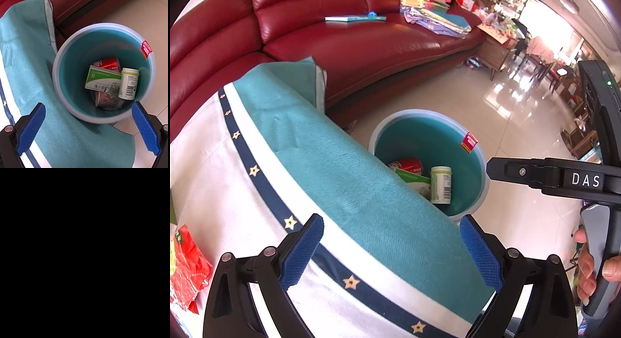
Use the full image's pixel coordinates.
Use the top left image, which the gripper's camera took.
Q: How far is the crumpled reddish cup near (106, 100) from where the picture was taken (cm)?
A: About 37.8 centimetres
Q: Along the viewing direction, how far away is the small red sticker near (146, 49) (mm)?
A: About 238 millimetres
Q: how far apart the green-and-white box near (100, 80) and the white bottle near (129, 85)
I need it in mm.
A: About 93 millimetres
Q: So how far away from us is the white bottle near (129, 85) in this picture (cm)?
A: About 32.5 centimetres
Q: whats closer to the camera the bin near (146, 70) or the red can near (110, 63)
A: The bin
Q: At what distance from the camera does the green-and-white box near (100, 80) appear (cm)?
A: About 37.6 centimetres
